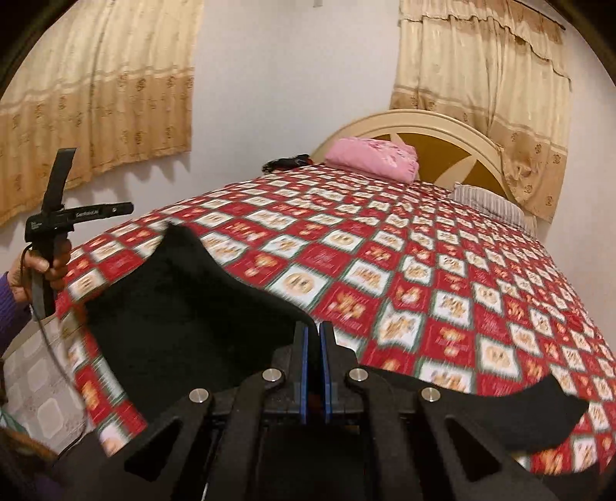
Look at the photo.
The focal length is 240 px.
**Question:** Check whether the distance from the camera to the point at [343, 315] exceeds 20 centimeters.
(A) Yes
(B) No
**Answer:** (A)

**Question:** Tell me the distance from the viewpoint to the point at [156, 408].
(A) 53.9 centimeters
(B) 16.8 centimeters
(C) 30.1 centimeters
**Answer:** (B)

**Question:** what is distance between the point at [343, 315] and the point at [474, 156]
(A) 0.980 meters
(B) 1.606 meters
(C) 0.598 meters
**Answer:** (B)

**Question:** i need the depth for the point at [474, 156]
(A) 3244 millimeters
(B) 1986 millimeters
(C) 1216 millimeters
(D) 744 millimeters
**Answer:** (C)

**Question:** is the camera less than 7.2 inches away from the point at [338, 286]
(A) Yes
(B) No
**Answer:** (B)

